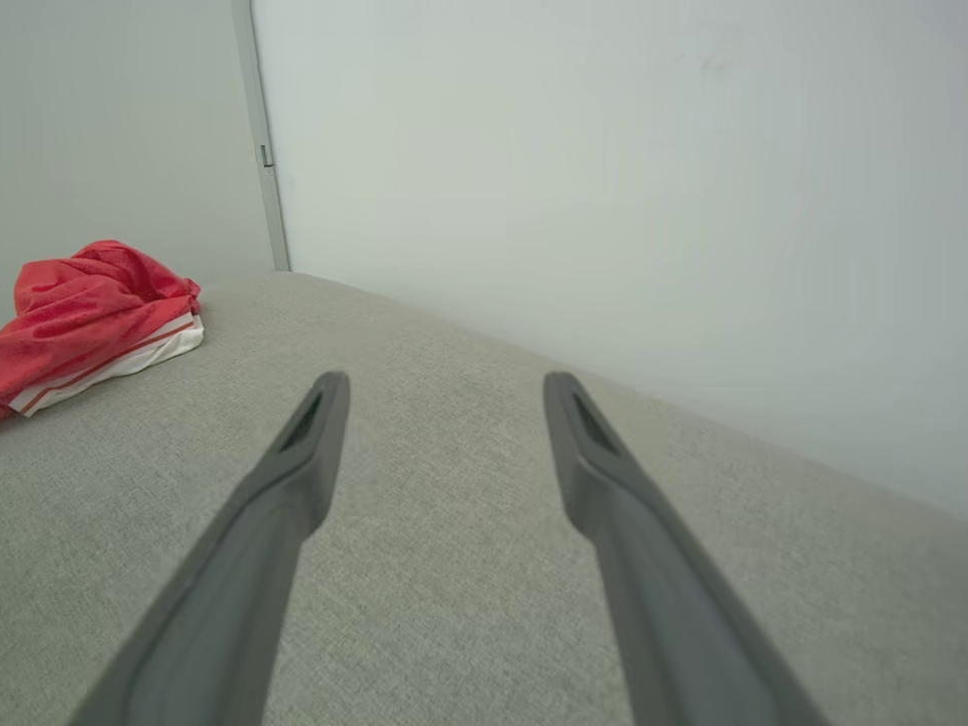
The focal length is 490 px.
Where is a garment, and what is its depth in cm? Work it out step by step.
Location: (59, 327)
Opposite edges: (15, 286), (62, 401)
Apparent size = √((62 - 15)² + (401 - 286)²) = 124 px
Real size ≈ 9.2 cm
Distance from the camera = focal length · real size / apparent size = 490 · 9.2 / 124 = 36.4 cm
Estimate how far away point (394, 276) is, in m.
0.78
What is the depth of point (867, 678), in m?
0.21
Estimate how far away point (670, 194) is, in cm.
49.0
